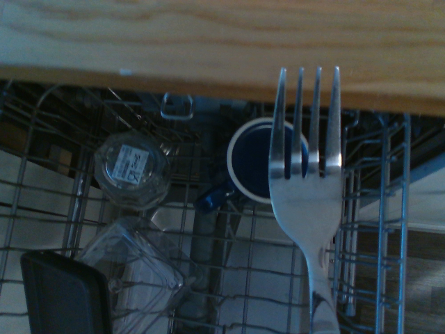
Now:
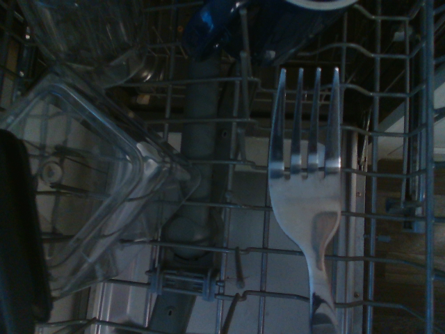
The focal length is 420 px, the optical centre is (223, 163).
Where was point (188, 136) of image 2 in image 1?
[195, 246]
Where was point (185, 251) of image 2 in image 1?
[191, 322]
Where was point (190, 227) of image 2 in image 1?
[195, 308]
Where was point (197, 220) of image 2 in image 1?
[199, 304]
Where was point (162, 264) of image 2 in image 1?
[176, 330]
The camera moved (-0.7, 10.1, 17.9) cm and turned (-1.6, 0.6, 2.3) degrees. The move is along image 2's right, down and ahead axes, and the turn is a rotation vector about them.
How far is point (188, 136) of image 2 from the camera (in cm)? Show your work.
Match in image 1: (195, 246)
Lens distortion: small
Corrected for the turn = (195, 246) rotated by (1.6, -0.6, -2.3) degrees = (194, 235)
Disparity in y = 235 - 136 = 99 px
Pixels from centre = 235 - 163 = 72 px
Depth = (focal length * move down - pixels from centre * move ahead) / disparity = (420 * 10.1 - 72 * 17.9) / 99 = (4242 - 1288.8) / 99 = 2953.2 / 99 = 29.8 cm
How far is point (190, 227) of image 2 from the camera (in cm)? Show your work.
Match in image 1: (195, 308)
Lens distortion: small
Corrected for the turn = (195, 308) rotated by (1.6, -0.6, -2.3) degrees = (196, 296)
Disparity in y = 296 - 227 = 69 px
Pixels from centre = 296 - 163 = 133 px
Depth = (focal length * move down - pixels from centre * move ahead) / disparity = (420 * 10.1 - 133 * 17.9) / 69 = (4242 - 2380.7) / 69 = 1861.3 / 69 = 27.0 cm
